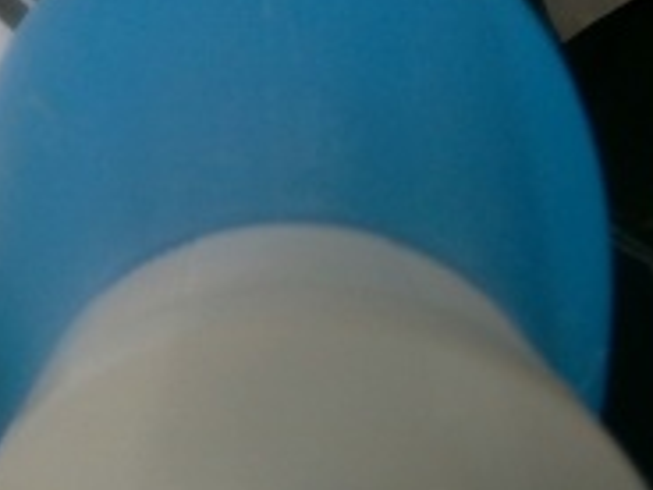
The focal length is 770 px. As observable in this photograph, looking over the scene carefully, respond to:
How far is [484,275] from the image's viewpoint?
0.241 feet

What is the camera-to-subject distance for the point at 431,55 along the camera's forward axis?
0.281 feet

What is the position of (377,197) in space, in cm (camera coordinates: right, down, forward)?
(0.5, -0.5, 7.7)

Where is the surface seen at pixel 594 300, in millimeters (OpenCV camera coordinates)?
(25, 5, 83)

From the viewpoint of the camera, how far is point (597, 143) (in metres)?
0.431

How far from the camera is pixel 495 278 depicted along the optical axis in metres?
0.074

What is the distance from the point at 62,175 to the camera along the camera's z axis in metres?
0.081

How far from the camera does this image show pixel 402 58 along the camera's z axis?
0.085 meters

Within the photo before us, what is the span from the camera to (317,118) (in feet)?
0.271

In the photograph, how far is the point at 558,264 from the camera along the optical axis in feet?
0.260

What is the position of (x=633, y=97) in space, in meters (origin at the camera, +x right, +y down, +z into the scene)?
(0.153, -0.076, 0.431)

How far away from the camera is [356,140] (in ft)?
0.269
